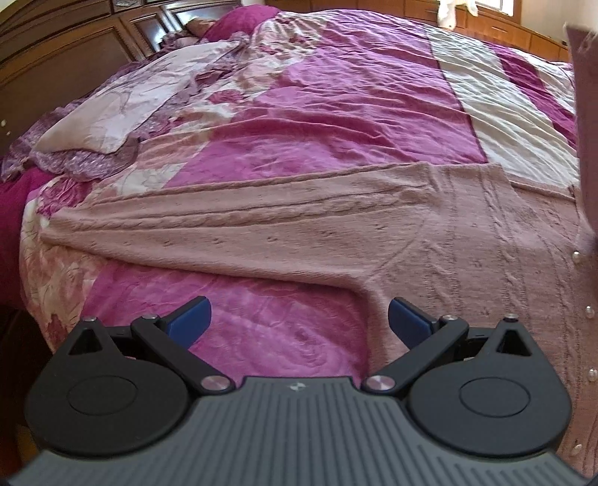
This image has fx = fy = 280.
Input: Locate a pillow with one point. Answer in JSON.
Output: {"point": [123, 108]}
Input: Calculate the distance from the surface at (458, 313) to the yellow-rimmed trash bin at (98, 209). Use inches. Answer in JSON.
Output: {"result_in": null}
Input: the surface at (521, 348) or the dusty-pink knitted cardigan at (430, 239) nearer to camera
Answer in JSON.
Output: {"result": "surface at (521, 348)"}
